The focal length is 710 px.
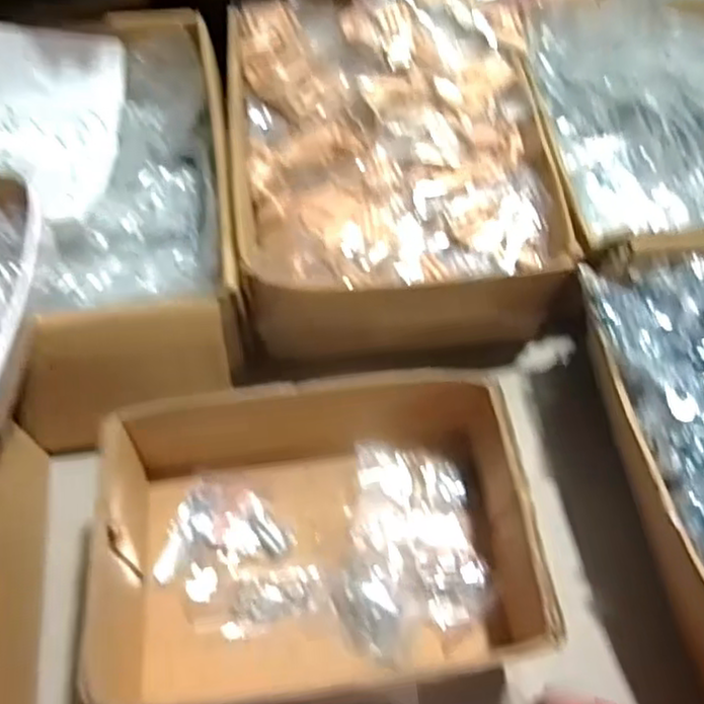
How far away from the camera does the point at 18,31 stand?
614 millimetres

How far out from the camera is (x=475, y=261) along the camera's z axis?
0.574 meters

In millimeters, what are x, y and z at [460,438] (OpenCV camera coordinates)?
(80, 62, 527)

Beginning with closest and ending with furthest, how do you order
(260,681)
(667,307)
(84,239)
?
(260,681)
(667,307)
(84,239)

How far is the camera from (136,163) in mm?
652

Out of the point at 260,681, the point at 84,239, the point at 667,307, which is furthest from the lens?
the point at 84,239

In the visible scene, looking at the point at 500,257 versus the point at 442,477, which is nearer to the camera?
the point at 442,477

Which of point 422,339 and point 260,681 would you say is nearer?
point 260,681

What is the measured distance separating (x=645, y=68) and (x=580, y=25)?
7.4 cm

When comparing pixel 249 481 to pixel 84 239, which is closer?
pixel 249 481

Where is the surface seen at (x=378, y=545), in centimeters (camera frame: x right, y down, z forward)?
(1.8, 12.7, 48.6)

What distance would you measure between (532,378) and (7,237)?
0.419 metres

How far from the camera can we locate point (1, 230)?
1.559 ft

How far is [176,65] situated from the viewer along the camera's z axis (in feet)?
2.232

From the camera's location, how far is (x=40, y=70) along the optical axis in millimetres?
630

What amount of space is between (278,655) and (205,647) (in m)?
0.046

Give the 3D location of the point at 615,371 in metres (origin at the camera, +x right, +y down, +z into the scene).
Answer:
(0.182, 0.013, 0.486)

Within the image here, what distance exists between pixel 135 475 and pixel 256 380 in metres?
0.153

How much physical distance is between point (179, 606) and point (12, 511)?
12.2cm

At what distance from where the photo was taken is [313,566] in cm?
48.9

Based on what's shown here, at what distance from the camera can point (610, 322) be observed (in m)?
0.498

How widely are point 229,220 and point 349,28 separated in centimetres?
22.7

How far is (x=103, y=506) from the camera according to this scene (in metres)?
0.438
